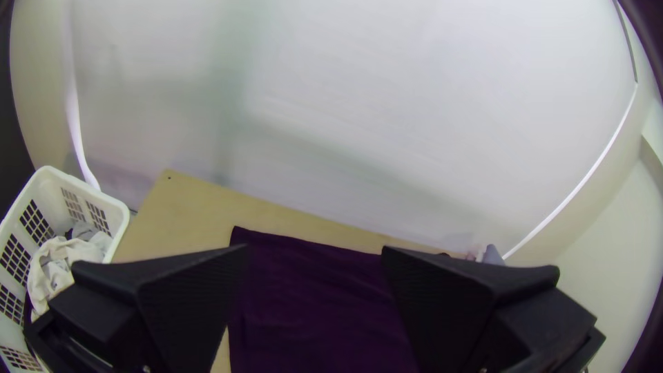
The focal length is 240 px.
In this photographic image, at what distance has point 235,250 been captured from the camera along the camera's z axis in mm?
90

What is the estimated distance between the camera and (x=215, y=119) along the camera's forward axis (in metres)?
0.496

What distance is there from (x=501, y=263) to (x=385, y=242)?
0.440 m

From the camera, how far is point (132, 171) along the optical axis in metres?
0.585

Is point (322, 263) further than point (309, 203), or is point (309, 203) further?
point (309, 203)

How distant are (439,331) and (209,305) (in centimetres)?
7.8

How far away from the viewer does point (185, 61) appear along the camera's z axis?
0.382 m

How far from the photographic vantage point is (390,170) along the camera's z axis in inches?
23.37

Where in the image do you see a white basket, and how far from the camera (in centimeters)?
[110,199], 39.0 centimeters

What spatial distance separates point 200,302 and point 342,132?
499 millimetres

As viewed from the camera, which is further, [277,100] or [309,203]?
[309,203]

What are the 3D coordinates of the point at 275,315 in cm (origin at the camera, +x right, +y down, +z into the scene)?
(-7.0, 22.2, 38.2)

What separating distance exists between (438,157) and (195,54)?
24.21 inches

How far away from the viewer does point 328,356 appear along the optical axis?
14.10 inches

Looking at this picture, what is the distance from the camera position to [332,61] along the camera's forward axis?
0.407m

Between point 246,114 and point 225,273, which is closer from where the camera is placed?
point 225,273

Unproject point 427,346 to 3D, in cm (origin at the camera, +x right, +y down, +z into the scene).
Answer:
(4.0, 5.5, 6.5)

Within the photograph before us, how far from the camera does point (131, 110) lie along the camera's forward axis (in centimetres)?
44.3
